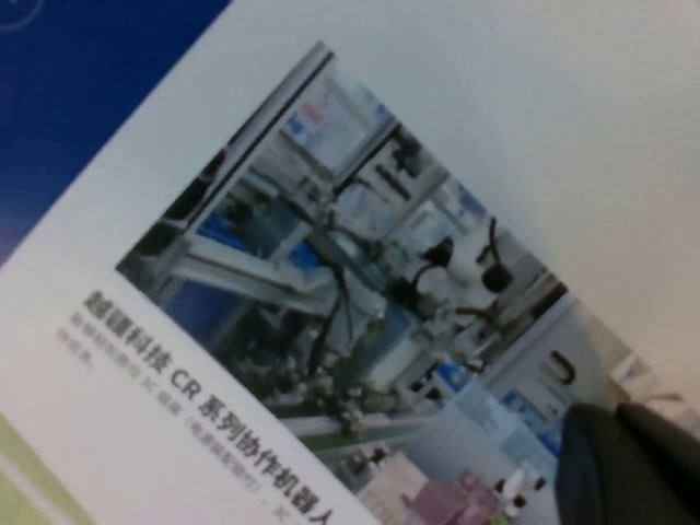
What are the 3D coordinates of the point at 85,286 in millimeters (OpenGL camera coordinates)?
(-53, -2, -136)

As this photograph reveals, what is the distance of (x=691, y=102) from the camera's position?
12.6cm

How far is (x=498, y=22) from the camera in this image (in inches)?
5.08

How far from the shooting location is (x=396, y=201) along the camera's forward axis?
131 mm

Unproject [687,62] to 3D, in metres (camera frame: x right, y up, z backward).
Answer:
(0.064, 0.040, -0.126)

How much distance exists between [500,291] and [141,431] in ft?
0.252

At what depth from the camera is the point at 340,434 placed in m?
0.131

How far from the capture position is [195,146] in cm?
13.4

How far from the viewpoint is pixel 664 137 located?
12.6 centimetres

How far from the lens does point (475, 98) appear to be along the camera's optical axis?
13.0 centimetres

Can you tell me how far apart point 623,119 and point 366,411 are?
0.245ft

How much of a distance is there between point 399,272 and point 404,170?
0.80 inches

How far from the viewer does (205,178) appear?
134 mm

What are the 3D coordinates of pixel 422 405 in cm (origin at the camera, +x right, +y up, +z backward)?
(1.5, -2.5, -13.0)

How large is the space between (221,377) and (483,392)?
0.171ft

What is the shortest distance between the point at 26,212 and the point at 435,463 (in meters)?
0.096

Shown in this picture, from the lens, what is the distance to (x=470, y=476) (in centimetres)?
12.9

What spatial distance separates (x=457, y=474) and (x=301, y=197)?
0.204 feet
